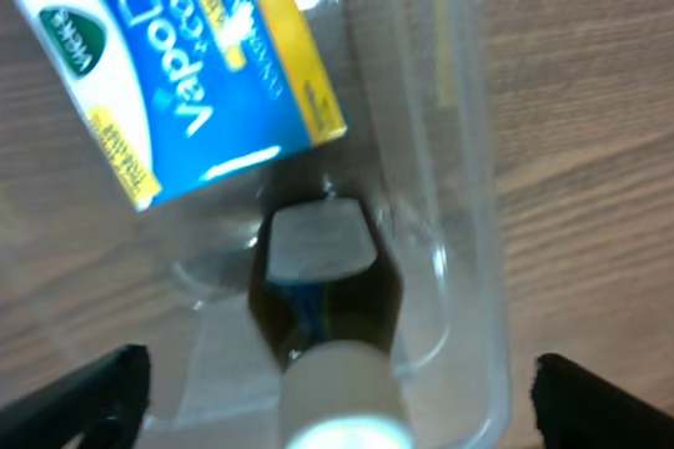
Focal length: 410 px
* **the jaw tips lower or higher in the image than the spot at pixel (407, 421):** Higher.
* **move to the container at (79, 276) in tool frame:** 4.9 inches left, 1.3 inches down and 3.6 inches forward.
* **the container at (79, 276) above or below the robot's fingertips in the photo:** Above.
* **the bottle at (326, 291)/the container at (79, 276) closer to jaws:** The bottle.
